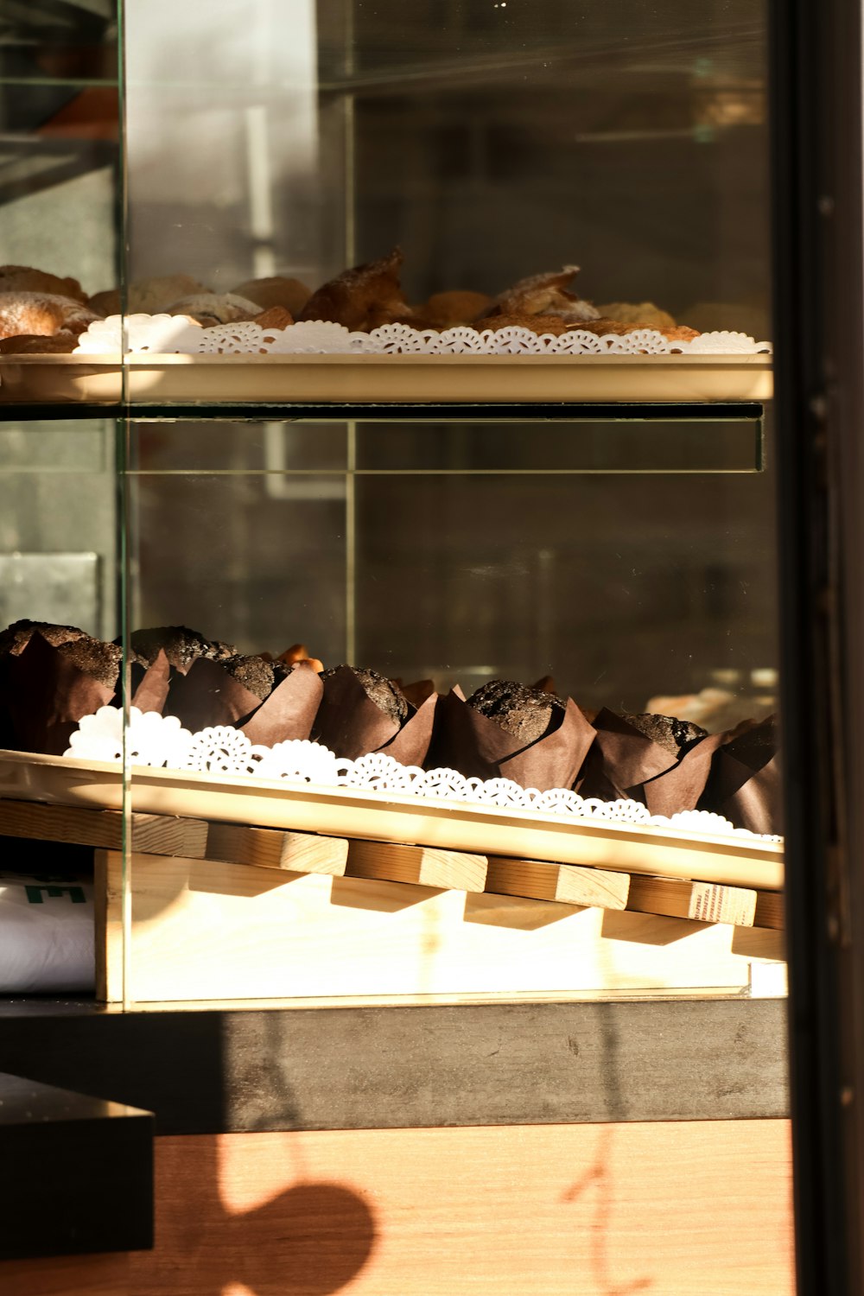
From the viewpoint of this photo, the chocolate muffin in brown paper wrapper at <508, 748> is 104 cm away.
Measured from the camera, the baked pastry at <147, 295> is 100 cm away.
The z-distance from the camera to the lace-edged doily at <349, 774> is 103 cm.
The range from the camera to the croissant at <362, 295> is 107 cm.
